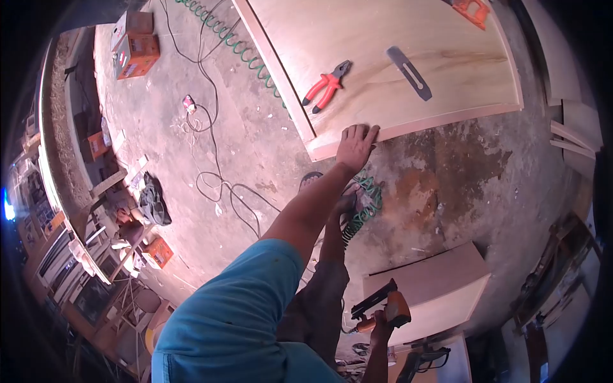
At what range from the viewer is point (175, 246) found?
4.978 ft

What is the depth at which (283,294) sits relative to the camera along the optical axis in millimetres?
204

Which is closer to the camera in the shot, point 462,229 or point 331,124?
point 331,124

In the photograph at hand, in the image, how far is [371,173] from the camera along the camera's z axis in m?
0.898

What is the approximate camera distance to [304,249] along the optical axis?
0.974 feet

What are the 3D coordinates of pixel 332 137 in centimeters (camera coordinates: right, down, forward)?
(6.6, -17.0, 54.7)

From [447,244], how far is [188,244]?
6.625ft

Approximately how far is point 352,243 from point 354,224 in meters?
0.245

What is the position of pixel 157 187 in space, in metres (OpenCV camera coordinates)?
(-1.129, -0.061, 1.145)

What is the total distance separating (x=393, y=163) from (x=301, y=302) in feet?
2.351

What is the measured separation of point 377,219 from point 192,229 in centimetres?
132.9

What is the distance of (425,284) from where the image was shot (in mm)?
1173

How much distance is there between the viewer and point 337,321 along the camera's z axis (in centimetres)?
53.6

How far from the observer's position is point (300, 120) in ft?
1.725

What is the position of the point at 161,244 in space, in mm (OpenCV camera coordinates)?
(-1388, 456, 1419)

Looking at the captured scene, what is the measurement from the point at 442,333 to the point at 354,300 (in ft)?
5.105

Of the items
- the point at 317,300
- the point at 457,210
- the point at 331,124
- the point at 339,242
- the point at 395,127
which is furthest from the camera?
the point at 457,210

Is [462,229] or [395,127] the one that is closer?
[395,127]

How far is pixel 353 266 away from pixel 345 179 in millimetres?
917

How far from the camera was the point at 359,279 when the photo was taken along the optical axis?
49.34 inches

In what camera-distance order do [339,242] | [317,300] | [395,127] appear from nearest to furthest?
[395,127], [317,300], [339,242]

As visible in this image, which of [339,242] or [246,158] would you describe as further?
[246,158]

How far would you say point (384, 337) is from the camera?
41.2cm
